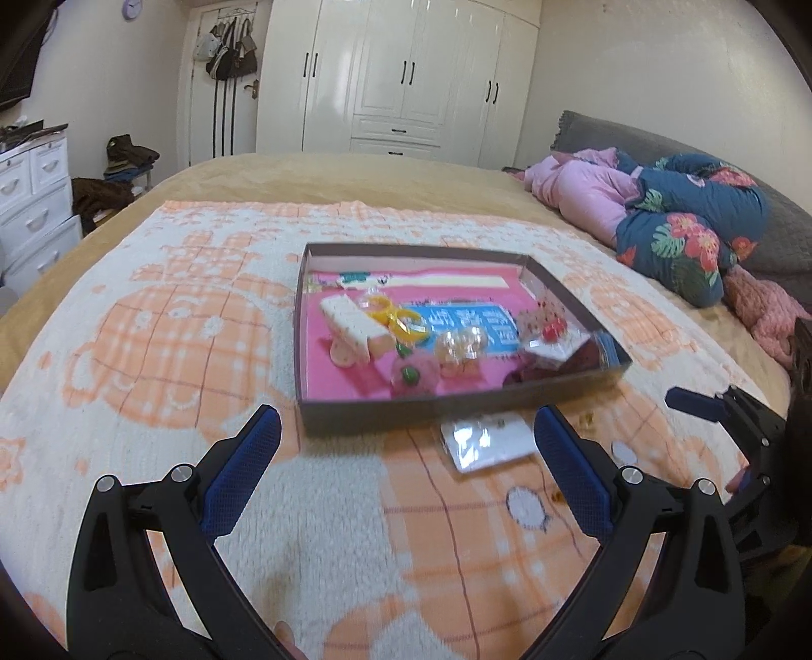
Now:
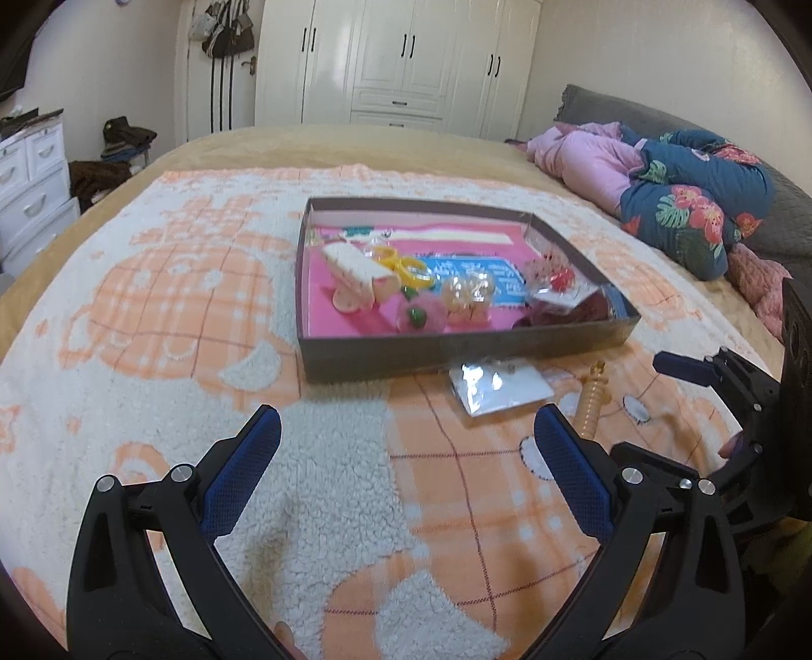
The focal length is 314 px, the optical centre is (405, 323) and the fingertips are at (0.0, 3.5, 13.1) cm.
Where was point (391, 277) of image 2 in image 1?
[385, 336]
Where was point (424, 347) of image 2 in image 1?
[417, 407]
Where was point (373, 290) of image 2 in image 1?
[368, 349]
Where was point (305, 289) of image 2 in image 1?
[303, 341]
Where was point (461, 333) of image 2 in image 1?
[453, 394]
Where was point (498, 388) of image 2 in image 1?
[487, 445]
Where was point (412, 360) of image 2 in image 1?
[405, 416]
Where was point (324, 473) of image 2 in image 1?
[323, 524]
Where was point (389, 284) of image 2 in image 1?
[384, 342]
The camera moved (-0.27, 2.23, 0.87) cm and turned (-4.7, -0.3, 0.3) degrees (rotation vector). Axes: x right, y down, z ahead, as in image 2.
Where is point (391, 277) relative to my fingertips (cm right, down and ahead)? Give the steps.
In image 1: (385, 336)
Lens distortion: small
With the camera's turn undone = (385, 336) rotated by (4.7, 0.3, -0.3) degrees = (387, 310)
Disparity in y = 310 - 277 = 33 px
Pixels from centre = 310 - 323 = -13 px
Depth = (focal length · move down - pixels from centre · move ahead) / disparity = (314 · 2.23 - (-13) · 0.87) / 33 = (700.22 - (-11.31)) / 33 = 711.53 / 33 = 21.6 cm
Right of the camera = (x - centre x) · depth / focal length = (391 - 405) · 21.6 / 314 = -1.0 cm
Down from the camera = (y - centre y) · depth / focal length = (277 - 323) · 21.6 / 314 = -3.2 cm
Offset = (right, down, depth) - fingertips = (-1.0, -3.2, 21.6) - (0.0, 3.5, 13.1) = (-1.0, -6.7, 8.5) cm
If I closed now, would that point be between the fingertips? no
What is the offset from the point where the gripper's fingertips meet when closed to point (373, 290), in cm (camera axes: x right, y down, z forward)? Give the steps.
In image 1: (368, 349)
Lens distortion: small
With the camera's turn undone = (368, 349) rotated by (4.7, 0.3, -0.3) degrees = (370, 323)
Disparity in y = 323 - 290 = 33 px
Pixels from centre = 323 - 323 = 0 px
Depth = (focal length · move down - pixels from centre · move ahead) / disparity = (314 · 2.23 - 0 · 0.87) / 33 = (700.22 - 0) / 33 = 700.22 / 33 = 21.2 cm
Right of the camera = (x - centre x) · depth / focal length = (373 - 405) · 21.2 / 314 = -2.2 cm
Down from the camera = (y - centre y) · depth / focal length = (290 - 323) · 21.2 / 314 = -2.2 cm
Offset = (right, down, depth) - fingertips = (-2.2, -2.2, 21.2) - (0.0, 3.5, 13.1) = (-2.2, -5.7, 8.1) cm
If I closed now, would that point be between the fingertips? no
